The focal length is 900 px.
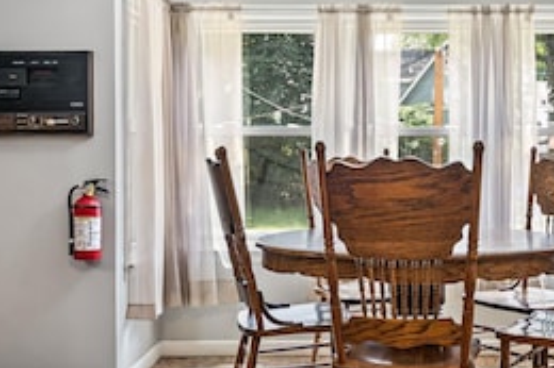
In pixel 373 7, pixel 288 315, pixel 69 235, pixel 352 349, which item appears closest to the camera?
pixel 352 349

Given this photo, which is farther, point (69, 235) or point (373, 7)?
point (373, 7)

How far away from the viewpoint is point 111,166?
4.07 metres

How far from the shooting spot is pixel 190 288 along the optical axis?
4.79m

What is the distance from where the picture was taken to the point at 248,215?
5108 millimetres

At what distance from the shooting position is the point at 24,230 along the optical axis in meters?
4.11

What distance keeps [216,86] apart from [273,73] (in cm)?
36

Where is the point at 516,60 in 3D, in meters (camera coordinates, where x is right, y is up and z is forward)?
(1.31, 0.68, 4.78)

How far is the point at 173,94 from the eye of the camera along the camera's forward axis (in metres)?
4.85

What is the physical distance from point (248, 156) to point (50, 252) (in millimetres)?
1366

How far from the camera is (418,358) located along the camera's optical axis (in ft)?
8.60

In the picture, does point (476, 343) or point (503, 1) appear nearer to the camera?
point (476, 343)

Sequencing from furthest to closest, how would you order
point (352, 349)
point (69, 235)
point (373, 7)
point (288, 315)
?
point (373, 7) → point (69, 235) → point (288, 315) → point (352, 349)

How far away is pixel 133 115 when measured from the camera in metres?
4.33

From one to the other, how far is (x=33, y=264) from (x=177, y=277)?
88 cm

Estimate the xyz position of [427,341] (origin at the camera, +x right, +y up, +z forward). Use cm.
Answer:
(44, -45, 257)

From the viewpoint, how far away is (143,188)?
4.43m

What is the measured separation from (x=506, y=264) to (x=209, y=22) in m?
2.61

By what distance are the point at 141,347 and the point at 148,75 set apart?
4.43 feet

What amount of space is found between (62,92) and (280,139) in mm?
1413

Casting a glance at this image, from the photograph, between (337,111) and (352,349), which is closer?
(352,349)

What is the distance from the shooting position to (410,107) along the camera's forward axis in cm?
500

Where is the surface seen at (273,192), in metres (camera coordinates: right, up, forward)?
(-0.01, -0.05, 5.08)
